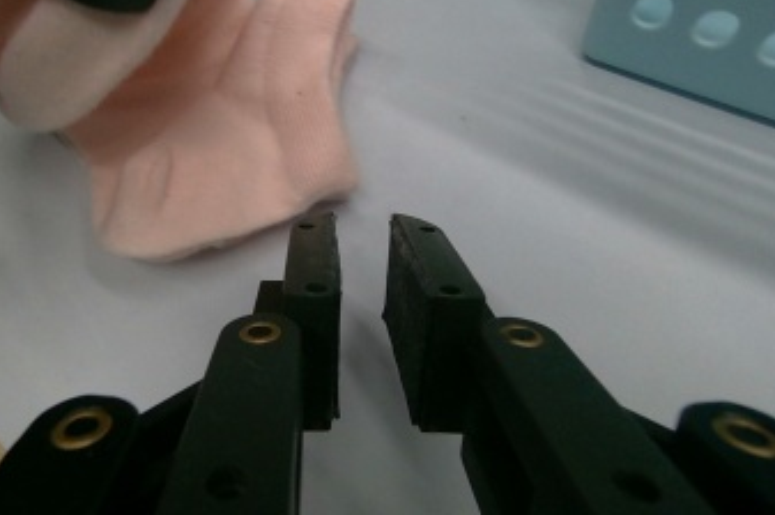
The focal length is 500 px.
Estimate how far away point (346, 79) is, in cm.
16.0
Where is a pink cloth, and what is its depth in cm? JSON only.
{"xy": [185, 90], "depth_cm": 15.3}
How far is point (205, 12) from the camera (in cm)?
15.0
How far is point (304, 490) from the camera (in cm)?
10.5
